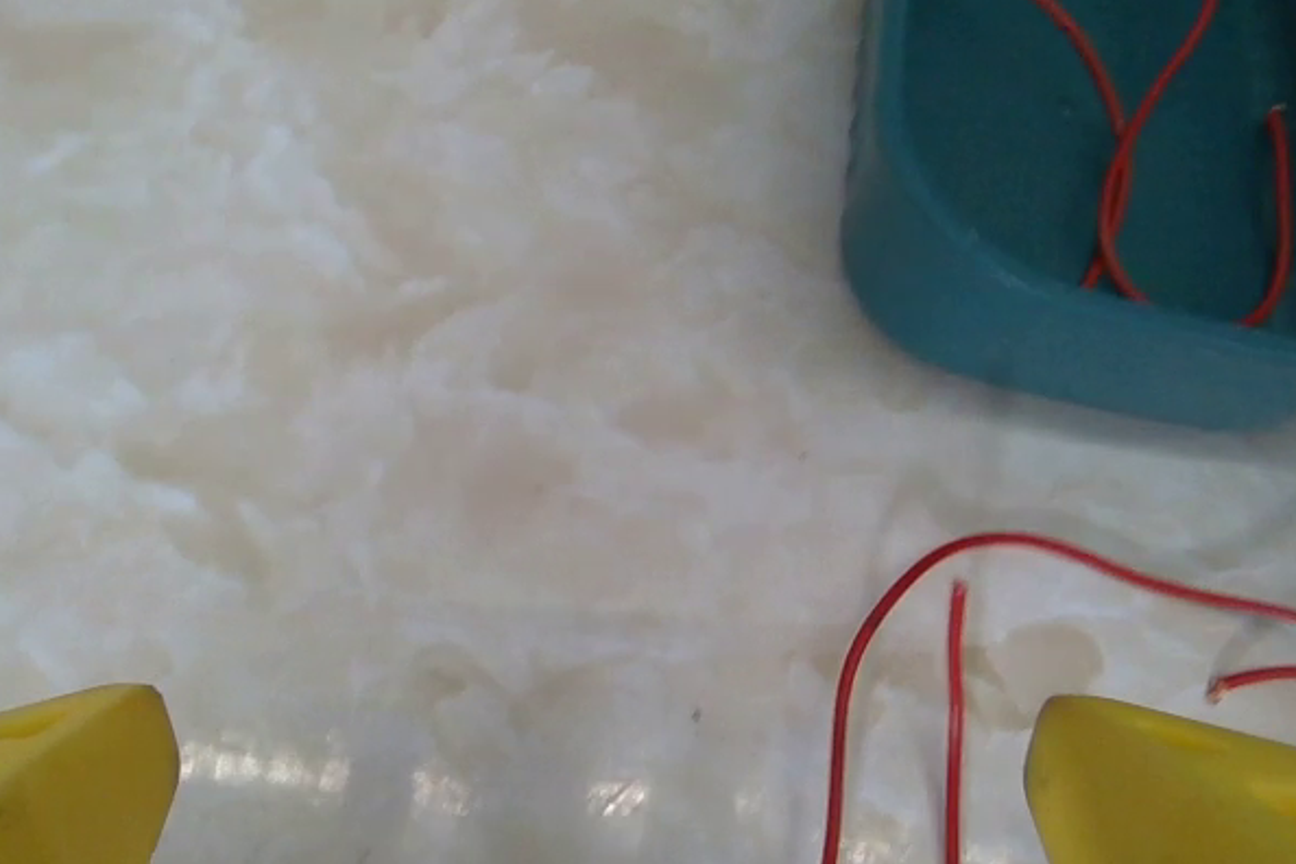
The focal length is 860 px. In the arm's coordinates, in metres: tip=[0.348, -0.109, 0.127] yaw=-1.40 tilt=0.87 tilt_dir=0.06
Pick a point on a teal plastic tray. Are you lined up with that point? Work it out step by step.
Teal plastic tray: pixel (980, 132)
Spot straight below the gripper: (539, 763)
Gap right in the picture ≈ 0.136 m
Gap up in the picture ≈ 0.188 m
Picture right, in the arm's axes = (cos(yaw), sin(yaw)) = (cos(-1.40), sin(-1.40)) = (0.170, -0.985)
Picture up, in the arm's axes = (-sin(yaw), cos(yaw)) = (0.985, 0.170)
Move = gap right × picture right + gap up × picture up = 0.136 × (0.170, -0.985) + 0.188 × (0.985, 0.170) = (0.208, -0.102) m
Goal = tip + move = (0.348, -0.109) + (0.208, -0.102) = (0.556, -0.211) m
Length of the move = √(0.208² + (-0.102)²) = 0.232 m
Lined up (within 0.02 m)? 0.232 ≥ 0.02, so no
